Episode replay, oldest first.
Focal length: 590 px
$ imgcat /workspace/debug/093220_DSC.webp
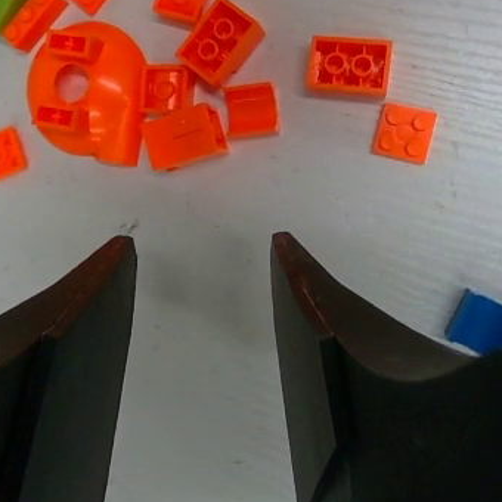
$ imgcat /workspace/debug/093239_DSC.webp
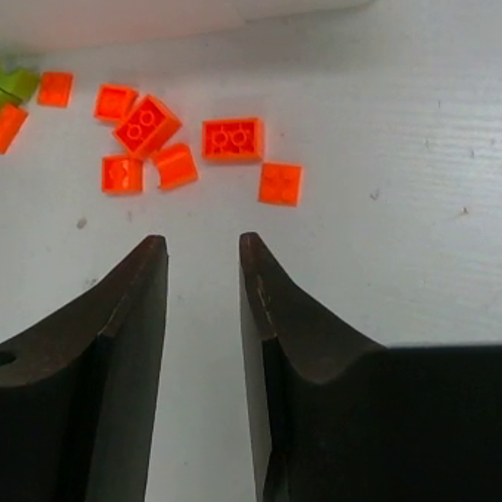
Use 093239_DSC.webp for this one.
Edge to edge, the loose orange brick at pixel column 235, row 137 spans 0.7 inches.
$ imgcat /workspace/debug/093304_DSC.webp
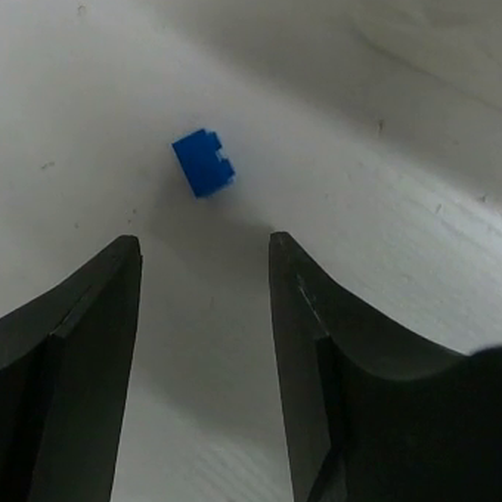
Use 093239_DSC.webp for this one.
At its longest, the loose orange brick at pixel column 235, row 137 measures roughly 1.0 inches.
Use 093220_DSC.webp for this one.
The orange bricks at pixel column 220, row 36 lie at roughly 7.1 inches from the camera.
